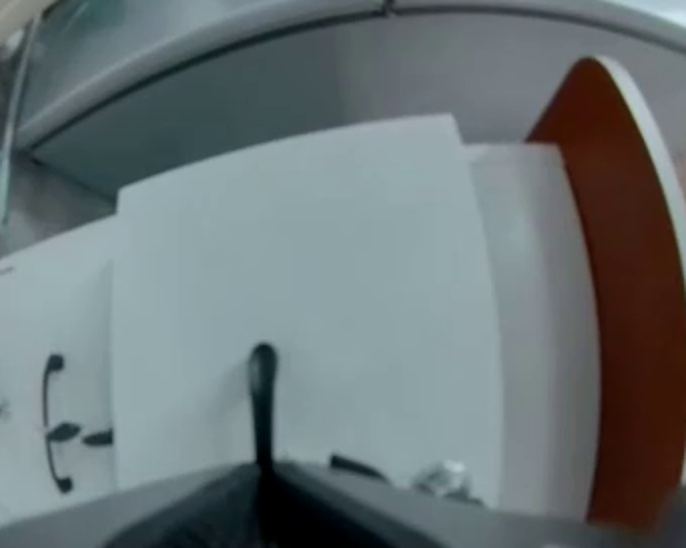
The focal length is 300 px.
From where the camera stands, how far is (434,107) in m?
0.52

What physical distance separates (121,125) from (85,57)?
12.7cm

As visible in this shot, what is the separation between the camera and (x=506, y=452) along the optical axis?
0.14 meters

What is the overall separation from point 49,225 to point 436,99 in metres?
0.78

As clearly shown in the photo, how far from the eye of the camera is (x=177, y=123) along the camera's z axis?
437 millimetres

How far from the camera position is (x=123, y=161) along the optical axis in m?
0.48

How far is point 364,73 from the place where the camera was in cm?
42.4

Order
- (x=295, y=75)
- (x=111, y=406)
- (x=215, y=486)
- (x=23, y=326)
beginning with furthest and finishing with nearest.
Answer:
(x=295, y=75)
(x=23, y=326)
(x=111, y=406)
(x=215, y=486)

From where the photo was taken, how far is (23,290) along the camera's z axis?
0.599 feet

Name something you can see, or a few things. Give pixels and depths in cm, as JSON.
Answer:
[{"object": "drawer handle", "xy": [57, 432], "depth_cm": 12.3}, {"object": "desk drawer", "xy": [29, 368], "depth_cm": 16.6}]

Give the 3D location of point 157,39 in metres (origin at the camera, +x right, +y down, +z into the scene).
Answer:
(-0.211, -0.312, 0.293)

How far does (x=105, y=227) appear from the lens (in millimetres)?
182

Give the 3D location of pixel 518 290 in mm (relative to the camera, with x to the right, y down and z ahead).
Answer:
(92, 7, 157)

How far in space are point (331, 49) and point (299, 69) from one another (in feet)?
0.18

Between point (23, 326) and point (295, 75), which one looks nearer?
point (23, 326)

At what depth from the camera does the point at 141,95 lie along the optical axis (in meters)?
0.35

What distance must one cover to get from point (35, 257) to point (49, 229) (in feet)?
1.35
